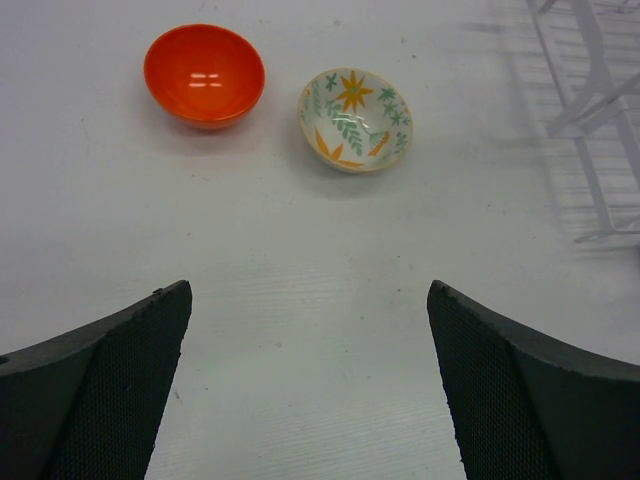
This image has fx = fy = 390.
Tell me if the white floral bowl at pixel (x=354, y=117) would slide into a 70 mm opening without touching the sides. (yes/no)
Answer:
no
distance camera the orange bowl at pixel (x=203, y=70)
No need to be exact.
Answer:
402 mm
